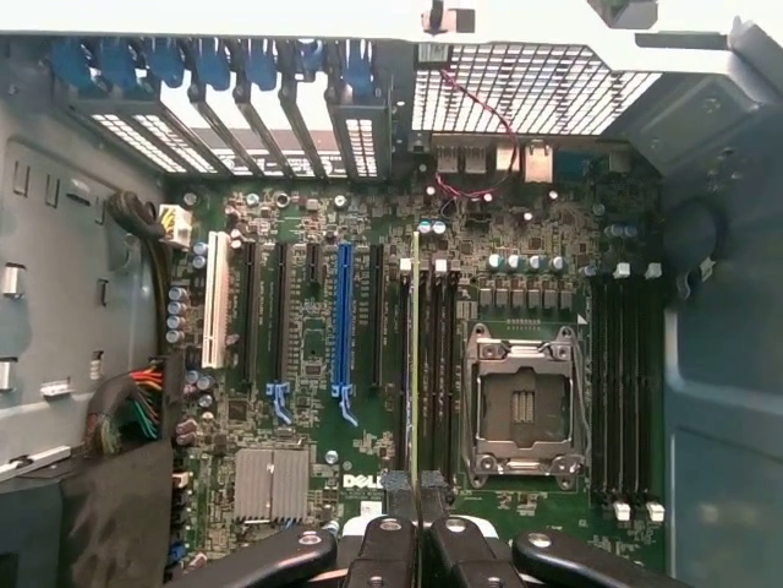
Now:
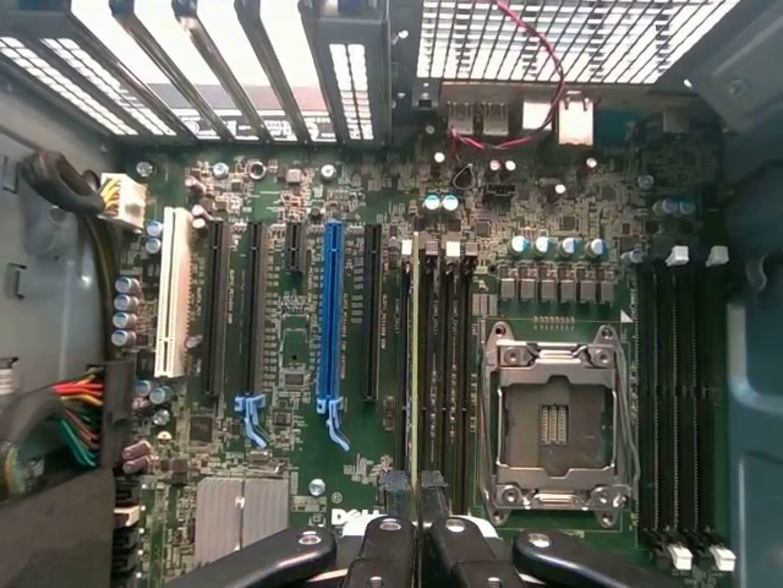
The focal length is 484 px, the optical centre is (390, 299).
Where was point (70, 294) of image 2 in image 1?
[135, 301]
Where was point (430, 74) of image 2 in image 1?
[422, 127]
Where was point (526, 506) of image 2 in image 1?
[500, 472]
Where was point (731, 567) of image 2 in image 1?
[661, 518]
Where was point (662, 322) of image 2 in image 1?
[611, 324]
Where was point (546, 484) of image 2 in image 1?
[516, 454]
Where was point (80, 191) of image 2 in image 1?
[148, 222]
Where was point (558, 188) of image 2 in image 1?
[526, 215]
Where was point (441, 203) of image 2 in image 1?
[431, 228]
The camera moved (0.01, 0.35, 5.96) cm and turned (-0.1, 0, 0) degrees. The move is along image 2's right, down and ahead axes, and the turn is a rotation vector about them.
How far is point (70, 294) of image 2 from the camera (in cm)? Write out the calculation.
Match in image 1: (135, 301)
Lens distortion: small
Without the rotation = (135, 301) rotated by (0.1, 0, 0) degrees = (135, 300)
Parallax in x = 135 - 70 = 65 px
Pixels from centre = 135 - 390 = -255 px
Depth = (focal length * move right - pixels from centre * move ahead) / parallax = (484 * 0.01 - (-255) * 5.96) / 65 = (4.84 - (-1519.8)) / 65 = 1524.64 / 65 = 23.5 cm
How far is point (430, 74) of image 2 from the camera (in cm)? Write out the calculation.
Match in image 1: (422, 127)
Lens distortion: small
Without the rotation = (422, 127) rotated by (0.1, 0, 0) degrees = (422, 126)
Parallax in y = 126 - 74 = 52 px
Pixels from centre = 126 - 299 = -173 px
Depth = (focal length * move down - pixels from centre * move ahead) / parallax = (484 * 0.35 - (-173) * 5.96) / 52 = (169.4 - (-1031.08)) / 52 = 1200.48 / 52 = 23.1 cm
